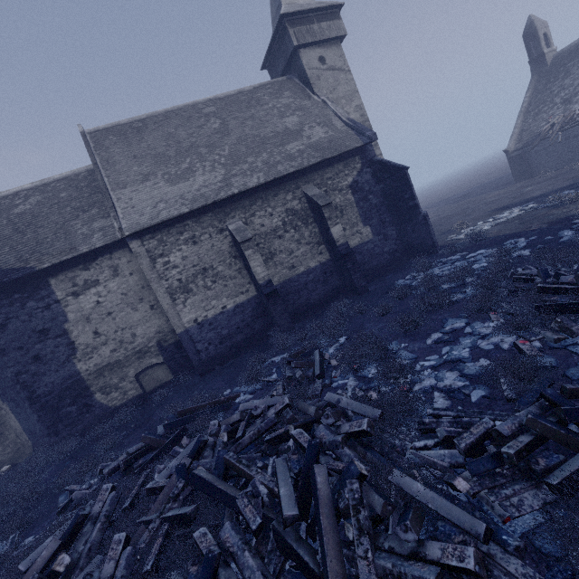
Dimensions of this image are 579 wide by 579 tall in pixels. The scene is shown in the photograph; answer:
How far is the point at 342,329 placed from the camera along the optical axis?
35.0 feet

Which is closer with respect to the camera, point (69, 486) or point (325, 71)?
point (69, 486)

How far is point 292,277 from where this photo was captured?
14531 mm

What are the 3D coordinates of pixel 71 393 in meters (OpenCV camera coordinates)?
(-9.14, 4.39, 12.16)

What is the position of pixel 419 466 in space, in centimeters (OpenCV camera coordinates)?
(178, 243, 397)

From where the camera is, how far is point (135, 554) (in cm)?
448

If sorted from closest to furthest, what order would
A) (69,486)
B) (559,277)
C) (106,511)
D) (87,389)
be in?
(106,511) → (559,277) → (69,486) → (87,389)

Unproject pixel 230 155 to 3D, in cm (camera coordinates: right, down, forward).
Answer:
(-301, -683, 1472)

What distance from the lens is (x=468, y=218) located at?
21172mm

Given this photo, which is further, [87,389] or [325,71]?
[325,71]

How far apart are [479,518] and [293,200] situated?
44.0ft

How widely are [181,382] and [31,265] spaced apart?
25.2 feet

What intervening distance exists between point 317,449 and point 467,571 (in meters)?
2.28

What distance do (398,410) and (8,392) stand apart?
15605 millimetres

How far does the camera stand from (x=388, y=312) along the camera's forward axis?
1059 cm

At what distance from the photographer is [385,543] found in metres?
3.36

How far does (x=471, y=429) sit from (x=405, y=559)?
199 cm

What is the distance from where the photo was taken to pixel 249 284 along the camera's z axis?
13.9 metres

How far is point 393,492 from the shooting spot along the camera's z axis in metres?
3.88

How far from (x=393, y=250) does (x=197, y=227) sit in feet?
34.9

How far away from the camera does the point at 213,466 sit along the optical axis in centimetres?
594

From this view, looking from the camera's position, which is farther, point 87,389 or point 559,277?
point 87,389

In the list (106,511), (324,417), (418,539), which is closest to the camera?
(418,539)
